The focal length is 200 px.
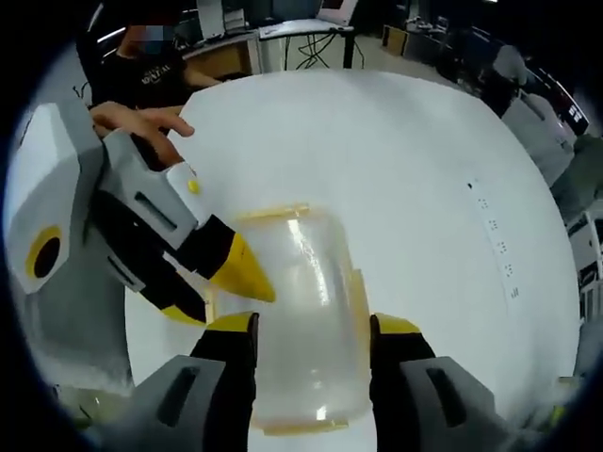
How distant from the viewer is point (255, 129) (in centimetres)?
31.9

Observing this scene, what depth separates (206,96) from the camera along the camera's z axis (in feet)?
1.364

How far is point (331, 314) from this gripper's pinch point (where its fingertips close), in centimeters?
7.2

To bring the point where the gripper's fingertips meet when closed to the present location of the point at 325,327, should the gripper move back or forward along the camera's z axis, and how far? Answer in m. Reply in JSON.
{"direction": "forward", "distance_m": 0.058}

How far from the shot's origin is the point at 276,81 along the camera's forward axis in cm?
42.2

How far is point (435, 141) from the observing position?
0.312 meters

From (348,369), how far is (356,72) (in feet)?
2.313

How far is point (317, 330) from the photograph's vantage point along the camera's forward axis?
0.604ft

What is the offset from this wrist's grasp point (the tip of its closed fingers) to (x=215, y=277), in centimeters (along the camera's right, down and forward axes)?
(-6.1, -3.0, -3.3)

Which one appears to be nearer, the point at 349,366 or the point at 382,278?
the point at 349,366

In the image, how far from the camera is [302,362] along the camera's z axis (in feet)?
0.555

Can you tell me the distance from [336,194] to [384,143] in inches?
5.72

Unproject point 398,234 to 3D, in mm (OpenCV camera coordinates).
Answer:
(109, 6, 228)

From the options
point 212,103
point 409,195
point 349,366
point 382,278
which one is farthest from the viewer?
point 212,103

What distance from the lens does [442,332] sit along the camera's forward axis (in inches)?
6.79

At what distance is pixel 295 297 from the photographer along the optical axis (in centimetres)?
19.9

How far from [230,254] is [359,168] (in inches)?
9.20

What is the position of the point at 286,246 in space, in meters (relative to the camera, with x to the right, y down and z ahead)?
(-0.025, 0.019, 0.224)

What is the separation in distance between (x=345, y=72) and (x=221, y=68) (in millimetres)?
1443

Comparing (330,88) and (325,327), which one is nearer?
(325,327)

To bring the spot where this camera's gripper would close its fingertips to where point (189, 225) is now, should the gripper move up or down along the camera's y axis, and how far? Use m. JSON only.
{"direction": "up", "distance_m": 0.057}

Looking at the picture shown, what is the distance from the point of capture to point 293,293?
20.1 centimetres

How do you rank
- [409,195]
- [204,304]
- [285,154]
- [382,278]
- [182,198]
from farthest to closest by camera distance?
[285,154], [409,195], [382,278], [204,304], [182,198]

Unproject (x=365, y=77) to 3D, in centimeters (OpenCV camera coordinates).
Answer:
(16.3, -44.1, 44.0)

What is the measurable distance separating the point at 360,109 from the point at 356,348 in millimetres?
412

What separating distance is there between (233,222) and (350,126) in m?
0.257

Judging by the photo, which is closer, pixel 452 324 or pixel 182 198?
pixel 182 198
